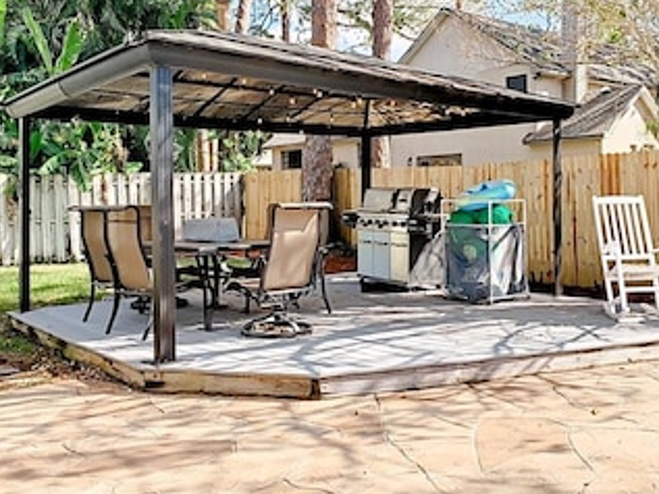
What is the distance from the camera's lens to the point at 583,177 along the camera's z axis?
33.4 feet

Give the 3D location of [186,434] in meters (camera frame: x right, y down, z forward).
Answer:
(-0.79, 1.05, 4.48)

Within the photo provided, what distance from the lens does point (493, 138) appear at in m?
18.9

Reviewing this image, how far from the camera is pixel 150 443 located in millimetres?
4356

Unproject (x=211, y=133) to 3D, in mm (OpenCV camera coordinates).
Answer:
(-3058, -2988, 20591)

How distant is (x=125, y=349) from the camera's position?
6324 millimetres

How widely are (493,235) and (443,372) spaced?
10.5ft

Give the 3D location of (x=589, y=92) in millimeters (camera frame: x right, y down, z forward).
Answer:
(6846, -4078, 19759)

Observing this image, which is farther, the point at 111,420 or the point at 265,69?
the point at 265,69

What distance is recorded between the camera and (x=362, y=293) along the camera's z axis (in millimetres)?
9735

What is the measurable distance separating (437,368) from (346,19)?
827 inches

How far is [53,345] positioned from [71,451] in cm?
321

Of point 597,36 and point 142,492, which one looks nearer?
point 142,492

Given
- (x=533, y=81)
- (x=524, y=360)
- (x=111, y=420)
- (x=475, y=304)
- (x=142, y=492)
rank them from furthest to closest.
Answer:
(x=533, y=81)
(x=475, y=304)
(x=524, y=360)
(x=111, y=420)
(x=142, y=492)

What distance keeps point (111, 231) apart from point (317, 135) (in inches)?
246

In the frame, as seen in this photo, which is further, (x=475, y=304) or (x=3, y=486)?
(x=475, y=304)

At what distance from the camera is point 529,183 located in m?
10.9

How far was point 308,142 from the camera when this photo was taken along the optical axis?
1381 cm

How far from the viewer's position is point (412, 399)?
518 cm

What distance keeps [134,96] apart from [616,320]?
534cm

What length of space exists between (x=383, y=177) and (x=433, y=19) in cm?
824

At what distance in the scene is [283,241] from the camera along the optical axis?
6.87 meters

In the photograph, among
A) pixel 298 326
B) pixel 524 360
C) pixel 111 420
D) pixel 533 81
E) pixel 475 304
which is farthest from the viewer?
pixel 533 81
